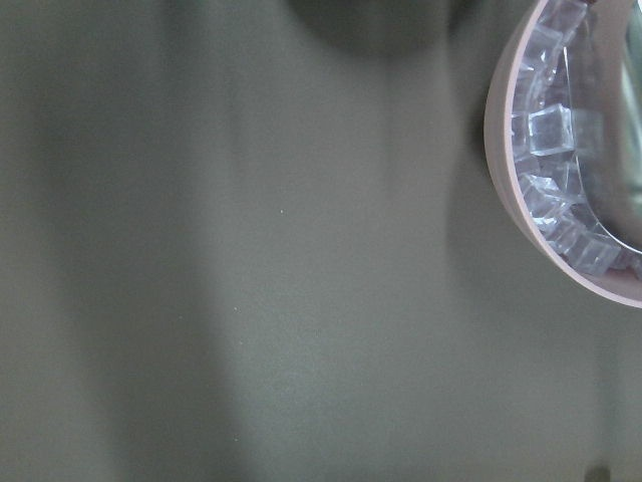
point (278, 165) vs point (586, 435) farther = point (586, 435)
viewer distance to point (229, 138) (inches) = 12.1
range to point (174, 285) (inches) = 12.6
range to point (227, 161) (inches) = 12.2
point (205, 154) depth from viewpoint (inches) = 12.1
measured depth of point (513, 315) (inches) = 13.6
